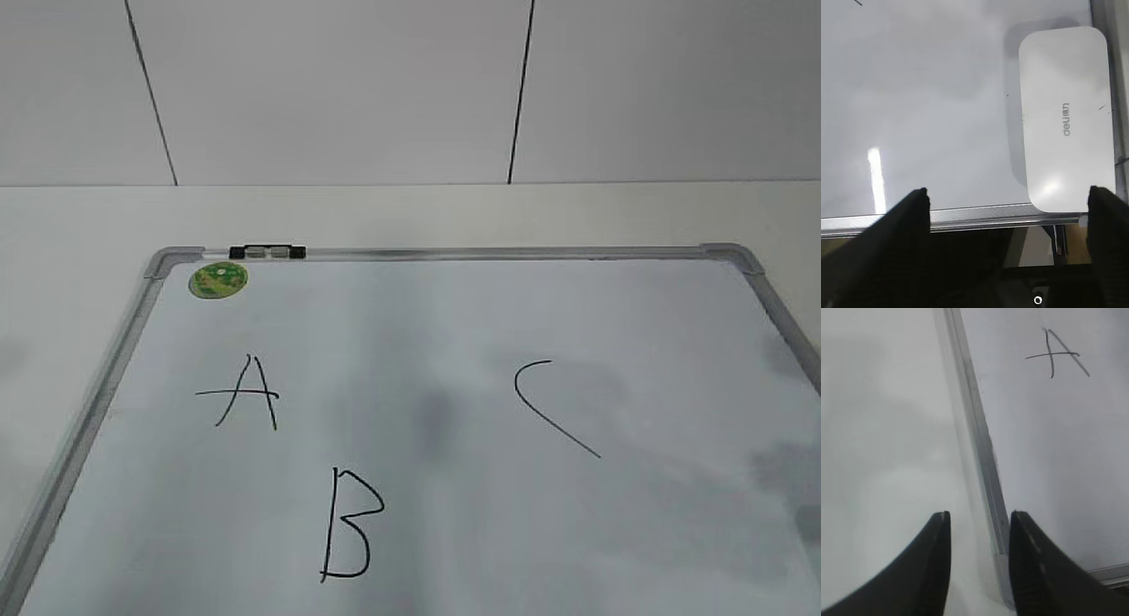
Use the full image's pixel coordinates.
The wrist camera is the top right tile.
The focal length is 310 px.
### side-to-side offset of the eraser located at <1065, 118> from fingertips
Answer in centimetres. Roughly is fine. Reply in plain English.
Best guess: 4 cm to the right.

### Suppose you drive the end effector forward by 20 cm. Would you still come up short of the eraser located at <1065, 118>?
no

